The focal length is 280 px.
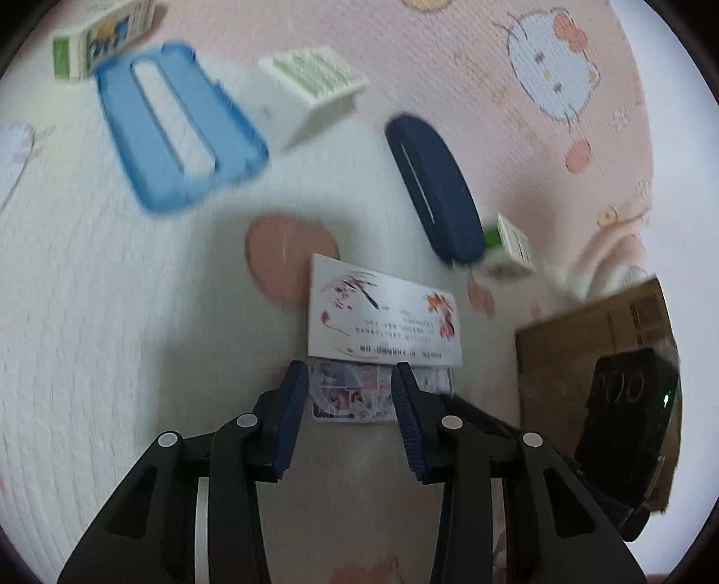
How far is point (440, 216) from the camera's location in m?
0.203

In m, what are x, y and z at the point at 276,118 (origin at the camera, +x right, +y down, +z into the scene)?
(-0.045, -0.103, 0.126)

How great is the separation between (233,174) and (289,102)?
0.164 ft

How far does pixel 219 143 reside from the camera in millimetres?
124

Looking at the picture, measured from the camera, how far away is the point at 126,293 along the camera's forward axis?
85mm

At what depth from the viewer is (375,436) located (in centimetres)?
14.0

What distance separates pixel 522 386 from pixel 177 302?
0.335 m

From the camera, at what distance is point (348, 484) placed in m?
0.121

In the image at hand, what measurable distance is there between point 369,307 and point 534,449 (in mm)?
111

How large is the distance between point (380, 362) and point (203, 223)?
11.7cm

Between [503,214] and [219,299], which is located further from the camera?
[503,214]

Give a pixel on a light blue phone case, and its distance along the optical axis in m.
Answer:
(175,130), 0.109 m

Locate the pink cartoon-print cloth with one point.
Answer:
(449, 54)

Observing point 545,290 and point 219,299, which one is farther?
point 545,290

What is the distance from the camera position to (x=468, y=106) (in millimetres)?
230

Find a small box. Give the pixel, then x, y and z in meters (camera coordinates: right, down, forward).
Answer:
(512, 242), at (0.158, -0.058, 0.238)

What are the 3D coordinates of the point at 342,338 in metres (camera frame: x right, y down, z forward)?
(-0.006, 0.019, 0.139)

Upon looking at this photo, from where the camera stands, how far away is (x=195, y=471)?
0.060 m

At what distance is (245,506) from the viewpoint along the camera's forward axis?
4.5 centimetres

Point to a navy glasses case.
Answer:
(433, 189)

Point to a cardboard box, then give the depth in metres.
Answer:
[574, 341], 0.225 metres

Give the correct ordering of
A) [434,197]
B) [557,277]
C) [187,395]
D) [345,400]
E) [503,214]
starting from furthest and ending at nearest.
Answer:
[557,277] > [503,214] > [434,197] > [345,400] > [187,395]
